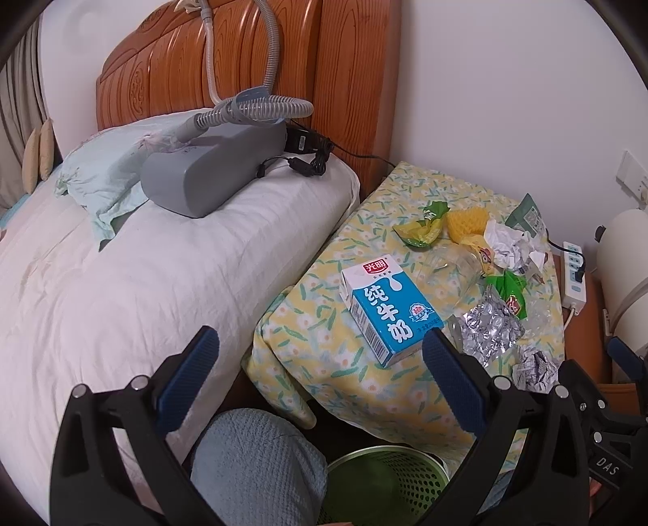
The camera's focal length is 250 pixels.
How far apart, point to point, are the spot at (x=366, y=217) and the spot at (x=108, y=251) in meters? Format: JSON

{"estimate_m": 0.41}

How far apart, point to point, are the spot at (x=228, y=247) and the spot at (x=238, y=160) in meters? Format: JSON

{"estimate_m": 0.15}

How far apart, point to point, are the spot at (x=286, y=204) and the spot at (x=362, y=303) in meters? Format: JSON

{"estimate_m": 0.18}

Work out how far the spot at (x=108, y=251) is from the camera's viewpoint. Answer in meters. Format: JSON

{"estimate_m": 0.27}

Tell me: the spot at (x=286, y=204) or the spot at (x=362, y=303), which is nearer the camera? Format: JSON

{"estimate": "spot at (x=362, y=303)"}

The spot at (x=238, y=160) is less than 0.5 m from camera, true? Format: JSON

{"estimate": true}

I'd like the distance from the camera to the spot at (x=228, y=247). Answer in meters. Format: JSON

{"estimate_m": 0.27}

